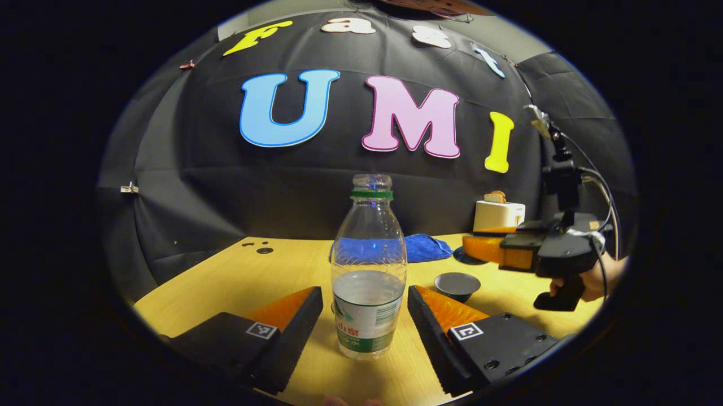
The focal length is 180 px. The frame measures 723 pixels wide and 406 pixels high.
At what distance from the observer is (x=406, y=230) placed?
66.2cm

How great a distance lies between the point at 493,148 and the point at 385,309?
0.794 metres

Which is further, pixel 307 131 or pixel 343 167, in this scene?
pixel 343 167

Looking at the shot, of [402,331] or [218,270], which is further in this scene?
[218,270]

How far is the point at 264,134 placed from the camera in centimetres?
44.5

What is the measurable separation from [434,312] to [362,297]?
0.168ft

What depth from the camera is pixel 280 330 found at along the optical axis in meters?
0.069

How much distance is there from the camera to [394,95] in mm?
478

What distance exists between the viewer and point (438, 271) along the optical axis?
39.9cm

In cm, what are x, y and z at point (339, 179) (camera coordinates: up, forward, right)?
(9.5, 54.9, -8.1)

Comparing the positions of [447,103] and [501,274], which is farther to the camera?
[447,103]

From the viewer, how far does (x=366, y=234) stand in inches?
4.66

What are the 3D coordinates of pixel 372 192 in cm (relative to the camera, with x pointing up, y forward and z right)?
(1.0, 11.9, 0.4)

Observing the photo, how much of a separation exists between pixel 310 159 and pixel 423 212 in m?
0.436

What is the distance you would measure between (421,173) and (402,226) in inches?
8.88

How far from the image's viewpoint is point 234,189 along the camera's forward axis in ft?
1.664

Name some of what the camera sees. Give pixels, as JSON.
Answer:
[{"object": "dark teacup", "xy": [456, 285]}, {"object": "clear uncapped water bottle", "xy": [367, 282]}]

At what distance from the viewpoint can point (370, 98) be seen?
474 millimetres
